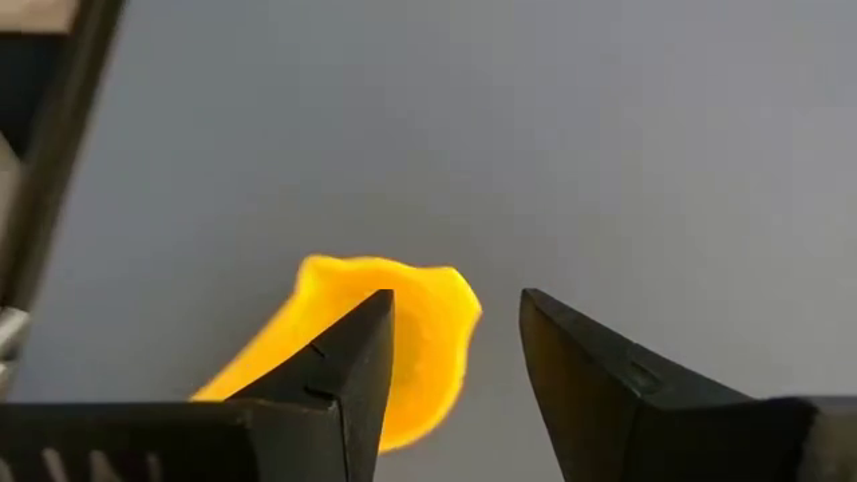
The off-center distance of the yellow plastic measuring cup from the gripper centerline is 8 mm left.
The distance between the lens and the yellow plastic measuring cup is 115 mm.
